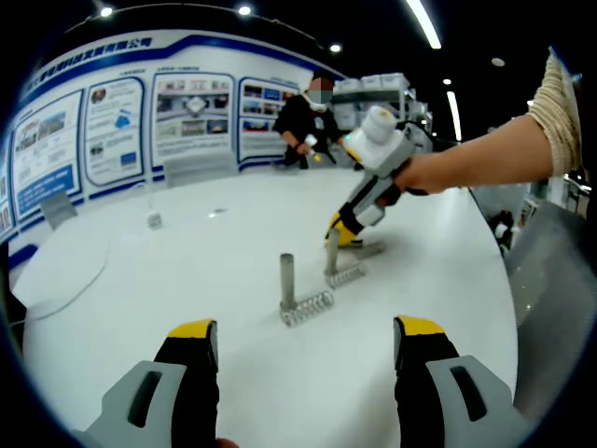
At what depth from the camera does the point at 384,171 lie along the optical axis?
21.8cm

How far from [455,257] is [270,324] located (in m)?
0.32

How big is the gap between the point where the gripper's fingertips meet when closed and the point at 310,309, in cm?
6.6

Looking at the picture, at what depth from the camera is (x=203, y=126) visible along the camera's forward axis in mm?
1702

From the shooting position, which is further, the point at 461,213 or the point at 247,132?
the point at 247,132

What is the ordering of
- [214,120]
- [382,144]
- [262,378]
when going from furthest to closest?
[214,120] > [382,144] > [262,378]

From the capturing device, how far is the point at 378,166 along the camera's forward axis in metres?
0.22

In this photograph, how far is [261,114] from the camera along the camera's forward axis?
6.936 feet

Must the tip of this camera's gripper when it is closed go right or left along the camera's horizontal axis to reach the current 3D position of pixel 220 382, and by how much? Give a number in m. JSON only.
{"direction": "left", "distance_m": 0.063}

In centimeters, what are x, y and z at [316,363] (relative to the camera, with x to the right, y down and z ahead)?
(1.1, 10.4, 12.7)

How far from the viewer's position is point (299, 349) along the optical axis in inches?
5.50

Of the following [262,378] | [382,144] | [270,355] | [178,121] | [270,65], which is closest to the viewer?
[262,378]

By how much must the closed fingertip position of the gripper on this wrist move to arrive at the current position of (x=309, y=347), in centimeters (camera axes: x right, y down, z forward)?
(0.2, 3.9, 2.6)

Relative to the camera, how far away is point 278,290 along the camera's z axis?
209 mm

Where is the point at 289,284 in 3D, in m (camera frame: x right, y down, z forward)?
(-0.011, 0.049, 0.169)

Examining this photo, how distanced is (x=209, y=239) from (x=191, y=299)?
0.498ft

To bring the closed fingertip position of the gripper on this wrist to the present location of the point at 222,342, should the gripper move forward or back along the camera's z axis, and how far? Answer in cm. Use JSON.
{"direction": "forward", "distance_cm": 2.4}

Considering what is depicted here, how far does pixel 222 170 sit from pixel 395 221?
0.95 meters

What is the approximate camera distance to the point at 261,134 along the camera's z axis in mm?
2217

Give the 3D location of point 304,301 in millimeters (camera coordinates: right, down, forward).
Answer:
(2, 74, 192)

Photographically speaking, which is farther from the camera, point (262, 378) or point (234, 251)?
point (234, 251)

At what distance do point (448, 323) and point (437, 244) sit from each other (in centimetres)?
21.3

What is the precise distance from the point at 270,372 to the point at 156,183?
2.10m

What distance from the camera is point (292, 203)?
20.61 inches

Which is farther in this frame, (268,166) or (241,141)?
(268,166)

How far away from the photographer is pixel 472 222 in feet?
1.46

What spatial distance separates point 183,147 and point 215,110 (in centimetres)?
52.7
